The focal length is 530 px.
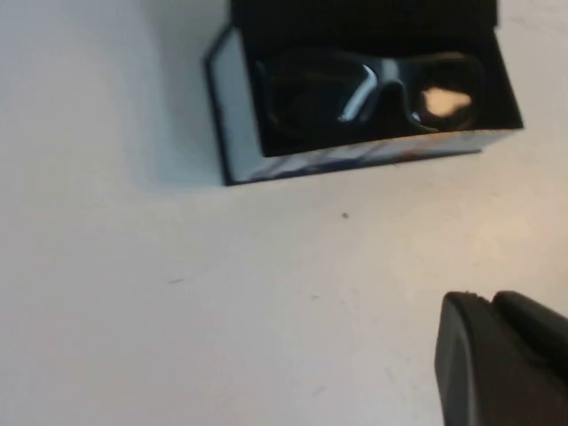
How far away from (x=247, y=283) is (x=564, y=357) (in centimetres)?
18.7

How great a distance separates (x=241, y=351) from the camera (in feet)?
0.824

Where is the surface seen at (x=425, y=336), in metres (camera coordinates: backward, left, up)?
(-0.287, -0.077, -0.062)

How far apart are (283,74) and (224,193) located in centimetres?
6.8

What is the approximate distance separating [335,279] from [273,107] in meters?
0.092

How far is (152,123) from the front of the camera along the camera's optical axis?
27.7 cm

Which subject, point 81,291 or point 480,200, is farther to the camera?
point 480,200

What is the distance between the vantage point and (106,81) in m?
0.275

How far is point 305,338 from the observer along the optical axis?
26.4 centimetres

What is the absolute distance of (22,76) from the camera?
26.1cm

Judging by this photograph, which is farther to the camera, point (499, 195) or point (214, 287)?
point (499, 195)

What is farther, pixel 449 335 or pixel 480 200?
pixel 480 200

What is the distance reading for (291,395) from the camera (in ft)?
0.836

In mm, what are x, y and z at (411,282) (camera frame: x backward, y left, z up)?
(-291, -71, -34)

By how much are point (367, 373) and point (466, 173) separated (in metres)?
0.131

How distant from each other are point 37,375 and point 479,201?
247mm

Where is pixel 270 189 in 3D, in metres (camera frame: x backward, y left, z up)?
(-0.283, 0.005, 0.016)

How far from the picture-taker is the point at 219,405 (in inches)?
9.53

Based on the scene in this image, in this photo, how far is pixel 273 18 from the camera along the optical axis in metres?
0.256

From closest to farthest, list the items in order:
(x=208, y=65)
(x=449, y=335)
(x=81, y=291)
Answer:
(x=449, y=335), (x=81, y=291), (x=208, y=65)

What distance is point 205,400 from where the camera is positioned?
0.789 feet

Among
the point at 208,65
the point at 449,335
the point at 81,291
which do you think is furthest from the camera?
the point at 208,65

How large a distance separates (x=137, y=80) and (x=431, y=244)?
0.598 ft
